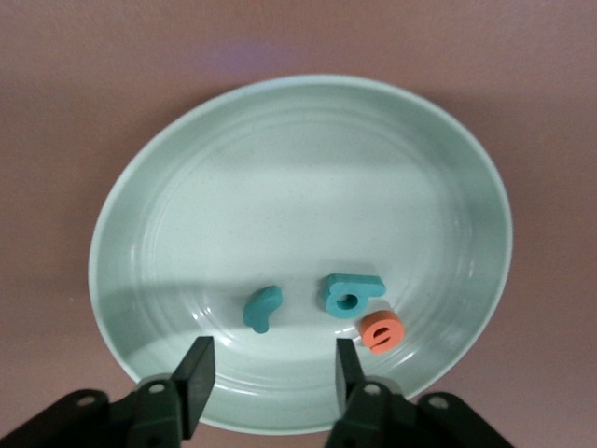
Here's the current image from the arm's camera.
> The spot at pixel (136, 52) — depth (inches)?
around 5.6 in
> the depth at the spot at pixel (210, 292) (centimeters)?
around 19.0 cm
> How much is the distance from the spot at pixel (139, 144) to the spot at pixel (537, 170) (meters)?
around 0.197 m
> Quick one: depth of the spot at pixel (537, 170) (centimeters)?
around 18.8 cm
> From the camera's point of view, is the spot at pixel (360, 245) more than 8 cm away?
yes
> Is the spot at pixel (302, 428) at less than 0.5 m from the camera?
yes
